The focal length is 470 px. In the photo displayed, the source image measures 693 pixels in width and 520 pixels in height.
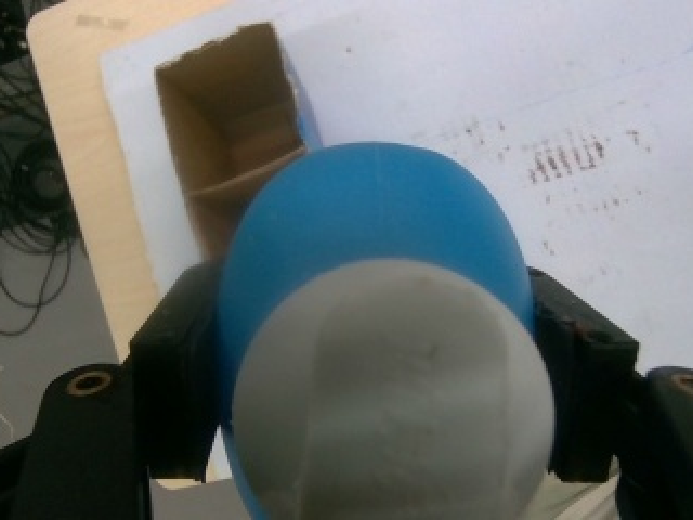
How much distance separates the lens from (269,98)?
1.534ft

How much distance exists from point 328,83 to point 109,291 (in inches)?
13.92

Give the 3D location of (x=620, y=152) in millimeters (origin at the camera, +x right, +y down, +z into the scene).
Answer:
(261, -103, 467)

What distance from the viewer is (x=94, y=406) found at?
6.2cm

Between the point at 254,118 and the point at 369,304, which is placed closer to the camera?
the point at 369,304

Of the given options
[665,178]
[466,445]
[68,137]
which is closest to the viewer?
[466,445]

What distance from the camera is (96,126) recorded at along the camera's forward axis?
528 millimetres

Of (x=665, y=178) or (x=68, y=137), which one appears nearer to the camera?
(x=665, y=178)

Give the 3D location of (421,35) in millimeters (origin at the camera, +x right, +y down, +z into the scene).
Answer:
(74, -226, 478)

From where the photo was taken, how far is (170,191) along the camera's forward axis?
0.515 metres

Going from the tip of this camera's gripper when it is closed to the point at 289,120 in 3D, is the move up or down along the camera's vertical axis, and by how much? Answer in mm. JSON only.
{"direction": "up", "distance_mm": 154}

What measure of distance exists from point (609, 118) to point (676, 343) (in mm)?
225

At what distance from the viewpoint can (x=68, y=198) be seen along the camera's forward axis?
1.185m

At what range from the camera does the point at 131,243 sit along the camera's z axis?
21.22 inches

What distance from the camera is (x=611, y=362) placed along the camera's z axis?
2.90 inches

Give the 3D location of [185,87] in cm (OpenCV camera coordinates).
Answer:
(-13.4, -14.3, 38.0)

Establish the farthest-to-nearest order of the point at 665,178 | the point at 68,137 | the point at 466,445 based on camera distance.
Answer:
the point at 68,137 → the point at 665,178 → the point at 466,445

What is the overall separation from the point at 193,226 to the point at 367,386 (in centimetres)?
31.3

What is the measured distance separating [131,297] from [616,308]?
0.526 meters

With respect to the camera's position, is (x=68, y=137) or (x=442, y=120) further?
(x=68, y=137)

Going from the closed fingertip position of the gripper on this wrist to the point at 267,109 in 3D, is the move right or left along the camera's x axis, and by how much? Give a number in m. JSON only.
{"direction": "left", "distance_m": 0.086}

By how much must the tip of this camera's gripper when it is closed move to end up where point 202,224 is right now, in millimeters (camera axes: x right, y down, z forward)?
(-113, -35, 243)

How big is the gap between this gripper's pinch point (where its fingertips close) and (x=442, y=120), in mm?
405

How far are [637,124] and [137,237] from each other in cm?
53.7

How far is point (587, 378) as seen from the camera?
0.243ft

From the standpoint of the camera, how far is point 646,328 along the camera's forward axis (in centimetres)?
47.0

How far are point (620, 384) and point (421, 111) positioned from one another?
44.1 cm
